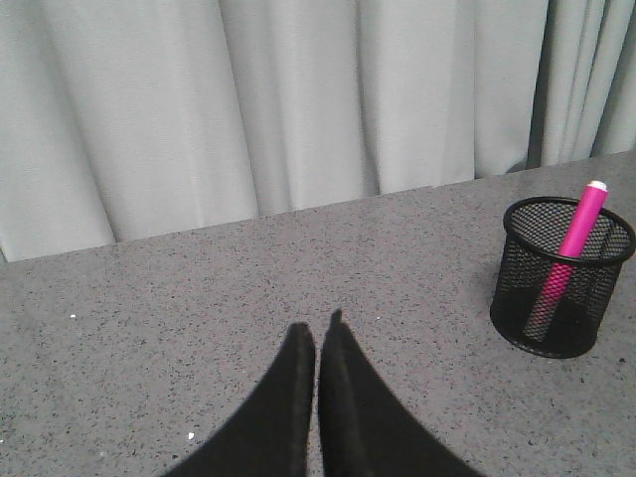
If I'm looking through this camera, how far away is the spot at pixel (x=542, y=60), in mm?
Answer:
620
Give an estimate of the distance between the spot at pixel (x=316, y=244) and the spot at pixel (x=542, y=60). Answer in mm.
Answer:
375
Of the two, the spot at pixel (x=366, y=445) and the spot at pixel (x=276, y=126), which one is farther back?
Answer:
spot at pixel (x=276, y=126)
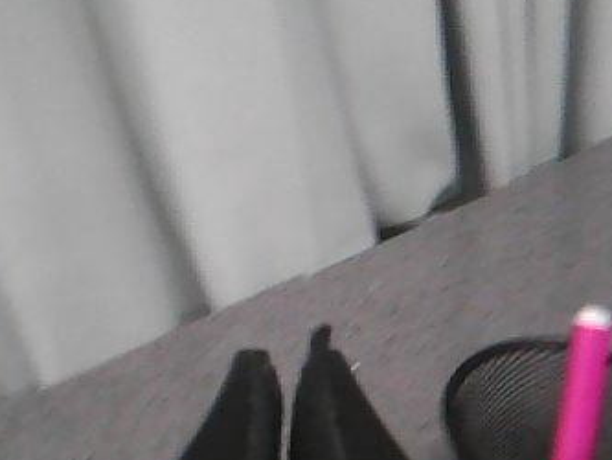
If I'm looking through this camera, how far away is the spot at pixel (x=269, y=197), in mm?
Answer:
556
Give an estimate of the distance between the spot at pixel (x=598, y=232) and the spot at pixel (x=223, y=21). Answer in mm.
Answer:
299
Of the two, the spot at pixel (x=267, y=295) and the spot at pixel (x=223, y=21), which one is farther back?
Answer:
spot at pixel (x=267, y=295)
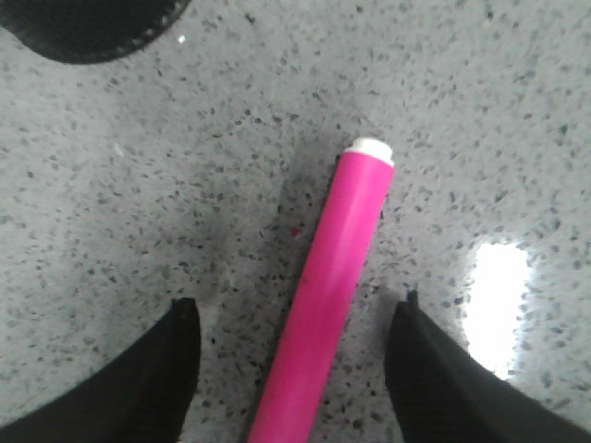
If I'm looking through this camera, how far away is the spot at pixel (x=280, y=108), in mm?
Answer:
148
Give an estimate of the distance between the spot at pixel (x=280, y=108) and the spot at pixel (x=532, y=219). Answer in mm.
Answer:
82
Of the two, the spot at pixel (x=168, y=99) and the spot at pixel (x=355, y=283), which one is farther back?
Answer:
spot at pixel (x=168, y=99)
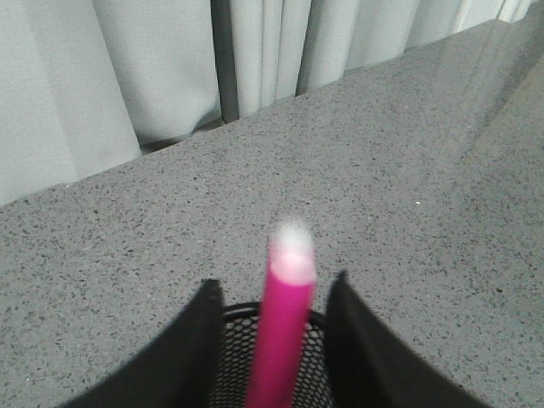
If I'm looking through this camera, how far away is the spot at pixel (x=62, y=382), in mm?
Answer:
228
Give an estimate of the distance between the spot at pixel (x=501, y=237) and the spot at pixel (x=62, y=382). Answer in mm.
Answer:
301
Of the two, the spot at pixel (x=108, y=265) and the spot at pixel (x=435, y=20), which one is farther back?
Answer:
spot at pixel (x=435, y=20)
